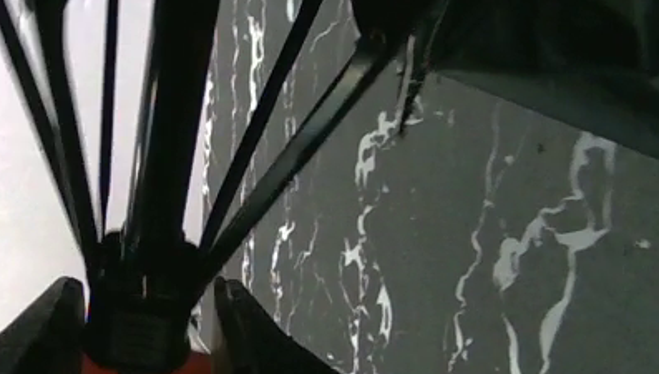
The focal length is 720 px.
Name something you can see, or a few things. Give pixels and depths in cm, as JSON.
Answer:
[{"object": "black rib hub", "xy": [141, 295], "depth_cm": 13.0}]

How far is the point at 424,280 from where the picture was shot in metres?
0.328

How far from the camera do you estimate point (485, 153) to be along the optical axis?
29.1 cm

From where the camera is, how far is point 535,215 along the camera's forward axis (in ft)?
0.882

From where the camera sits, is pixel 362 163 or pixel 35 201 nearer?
pixel 362 163

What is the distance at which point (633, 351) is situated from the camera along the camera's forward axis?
0.773ft

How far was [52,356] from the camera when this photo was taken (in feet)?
0.364

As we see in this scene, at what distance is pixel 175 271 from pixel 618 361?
16.4 centimetres

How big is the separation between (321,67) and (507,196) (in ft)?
0.514

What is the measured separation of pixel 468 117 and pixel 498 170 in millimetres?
27

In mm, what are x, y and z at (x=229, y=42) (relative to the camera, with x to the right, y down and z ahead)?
(-74, -105, 526)

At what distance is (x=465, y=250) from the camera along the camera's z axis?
30.2 cm

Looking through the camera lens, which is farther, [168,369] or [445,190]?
[445,190]

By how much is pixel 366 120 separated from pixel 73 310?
0.818ft

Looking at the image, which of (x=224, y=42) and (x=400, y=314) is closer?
(x=400, y=314)

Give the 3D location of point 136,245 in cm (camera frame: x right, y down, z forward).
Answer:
(-3.5, 1.1, 12.7)

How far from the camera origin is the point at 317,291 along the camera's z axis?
417 mm

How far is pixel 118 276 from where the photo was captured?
129mm
